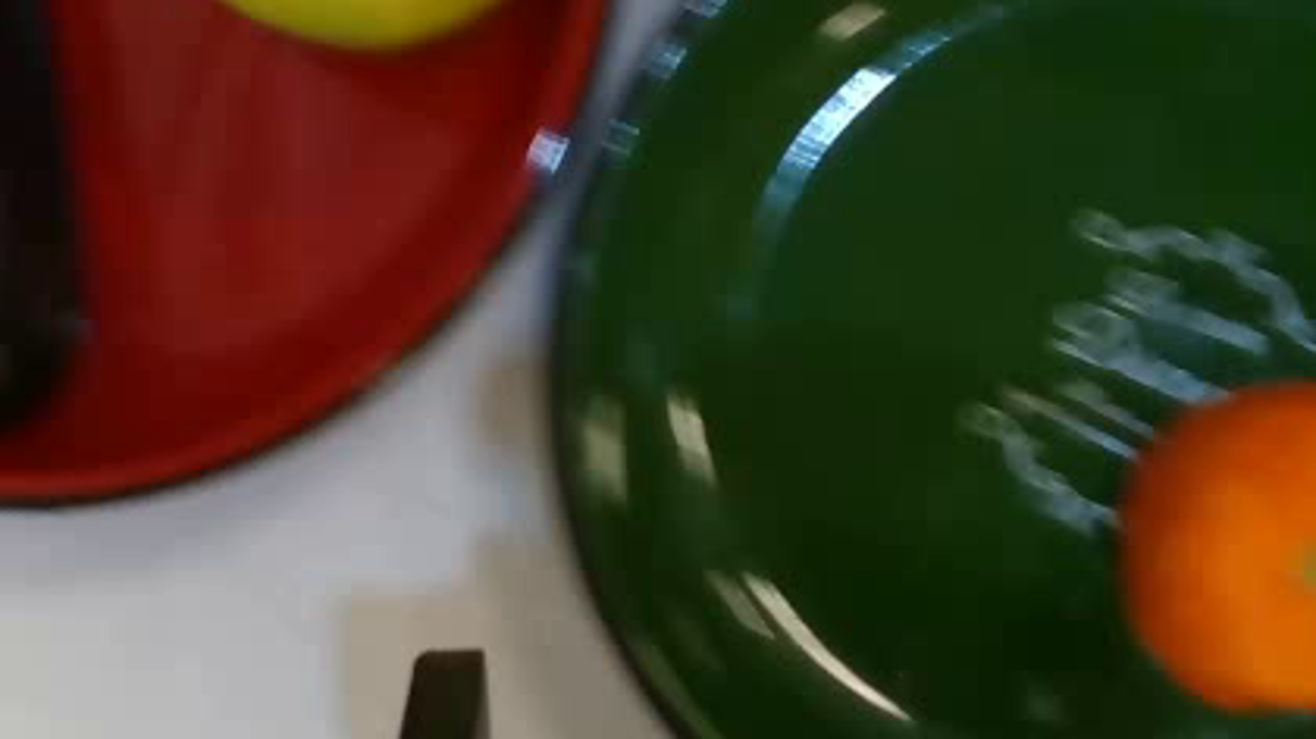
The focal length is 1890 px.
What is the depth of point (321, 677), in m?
0.412
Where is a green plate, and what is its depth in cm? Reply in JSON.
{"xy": [869, 242], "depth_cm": 39.1}
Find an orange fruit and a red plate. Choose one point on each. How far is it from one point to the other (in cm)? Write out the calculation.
Orange fruit: pixel (1305, 540), depth ≈ 32.7 cm
Red plate: pixel (271, 277), depth ≈ 41.6 cm
Offset in the image plane ≈ 19.7 cm
Depth offset = 41.6 - 32.7 = 8.9 cm
Straight-line distance = √(offset in the image plane² + depth offset²) = √(19.7² + 8.9²) = 21.6 cm
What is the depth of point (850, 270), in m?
0.391
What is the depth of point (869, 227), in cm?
39.1
